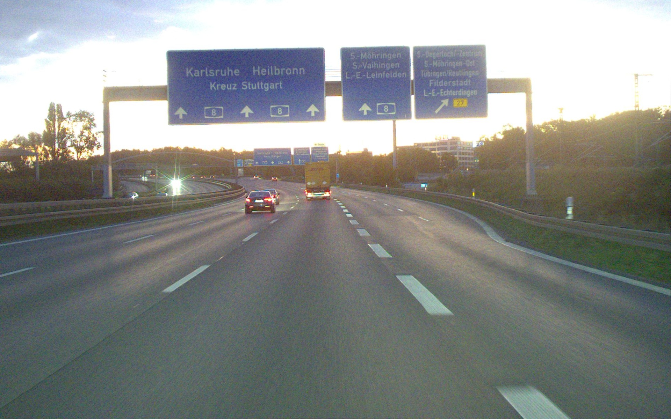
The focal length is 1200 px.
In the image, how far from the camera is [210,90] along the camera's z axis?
6836 centimetres

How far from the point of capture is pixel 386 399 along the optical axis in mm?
8841

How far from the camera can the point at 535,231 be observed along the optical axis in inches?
1406

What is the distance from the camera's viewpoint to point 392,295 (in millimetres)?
17701

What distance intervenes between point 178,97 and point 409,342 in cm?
5709

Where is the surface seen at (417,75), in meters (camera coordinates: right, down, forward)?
(4.79, -7.39, 68.49)

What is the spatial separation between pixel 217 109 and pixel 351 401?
60339mm

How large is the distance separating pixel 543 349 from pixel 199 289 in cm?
820

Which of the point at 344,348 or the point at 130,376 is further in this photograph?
the point at 344,348

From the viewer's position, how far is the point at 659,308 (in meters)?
15.6

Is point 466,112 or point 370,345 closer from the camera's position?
point 370,345

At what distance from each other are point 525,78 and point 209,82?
18133 millimetres

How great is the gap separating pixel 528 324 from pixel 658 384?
14.0ft

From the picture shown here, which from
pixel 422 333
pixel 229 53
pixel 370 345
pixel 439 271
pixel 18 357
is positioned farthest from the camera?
pixel 229 53

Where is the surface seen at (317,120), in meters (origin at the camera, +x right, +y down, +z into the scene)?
(-0.90, -4.78, 68.44)

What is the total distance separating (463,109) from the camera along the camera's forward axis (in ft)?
225

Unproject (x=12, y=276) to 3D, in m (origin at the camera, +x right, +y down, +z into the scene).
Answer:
(-5.88, 1.30, 21.93)

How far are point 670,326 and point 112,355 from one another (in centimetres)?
629

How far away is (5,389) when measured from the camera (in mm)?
9368

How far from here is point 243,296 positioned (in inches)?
679

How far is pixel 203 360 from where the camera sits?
10.9 metres

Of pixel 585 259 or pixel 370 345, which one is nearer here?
pixel 370 345

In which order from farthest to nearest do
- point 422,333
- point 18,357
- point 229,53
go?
point 229,53 → point 422,333 → point 18,357
